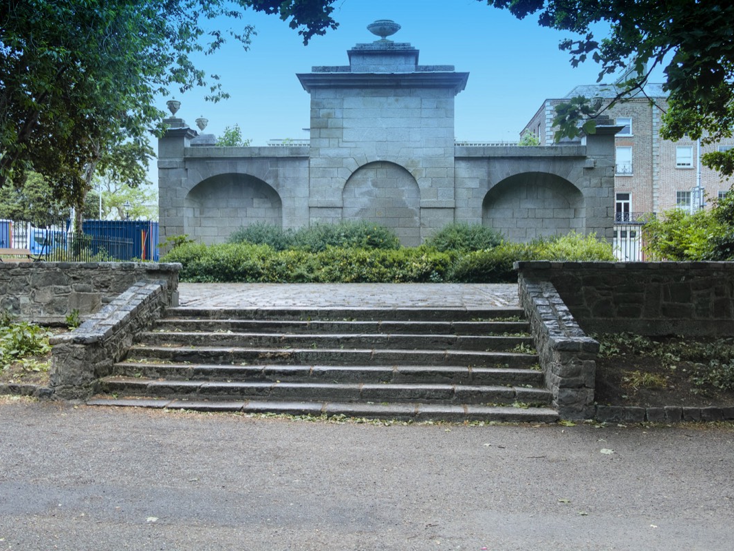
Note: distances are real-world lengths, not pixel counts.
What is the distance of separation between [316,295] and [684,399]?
594 centimetres

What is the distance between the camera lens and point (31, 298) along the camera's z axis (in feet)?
31.5

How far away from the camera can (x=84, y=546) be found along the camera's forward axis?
3.56m

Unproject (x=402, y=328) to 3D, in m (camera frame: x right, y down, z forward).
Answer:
(0.45, 0.67, 8.18)

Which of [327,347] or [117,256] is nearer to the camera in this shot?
[327,347]

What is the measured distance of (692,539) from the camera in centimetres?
373

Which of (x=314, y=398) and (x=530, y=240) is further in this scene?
(x=530, y=240)

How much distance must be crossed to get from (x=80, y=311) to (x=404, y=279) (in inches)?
275

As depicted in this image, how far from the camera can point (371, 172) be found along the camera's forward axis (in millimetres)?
19109

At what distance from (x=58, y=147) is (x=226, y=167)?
5.52m

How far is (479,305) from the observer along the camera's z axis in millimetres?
9163

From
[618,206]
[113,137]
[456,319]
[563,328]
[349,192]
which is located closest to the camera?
[563,328]

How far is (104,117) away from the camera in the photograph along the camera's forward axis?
43.8ft

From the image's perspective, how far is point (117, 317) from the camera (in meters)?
7.65

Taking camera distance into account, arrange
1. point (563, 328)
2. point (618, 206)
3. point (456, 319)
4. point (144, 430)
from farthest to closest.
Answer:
point (618, 206) > point (456, 319) > point (563, 328) > point (144, 430)

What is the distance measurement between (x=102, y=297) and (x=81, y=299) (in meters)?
0.37

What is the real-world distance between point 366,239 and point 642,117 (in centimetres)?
3108

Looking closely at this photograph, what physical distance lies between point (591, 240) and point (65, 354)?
41.0 ft

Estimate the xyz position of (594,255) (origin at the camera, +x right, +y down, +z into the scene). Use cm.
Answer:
(516, -46, 1466)

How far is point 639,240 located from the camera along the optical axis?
826 inches

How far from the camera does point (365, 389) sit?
686 cm

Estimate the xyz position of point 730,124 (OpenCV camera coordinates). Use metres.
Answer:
(6.76, -2.81, 12.00)

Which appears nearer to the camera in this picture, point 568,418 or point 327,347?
point 568,418
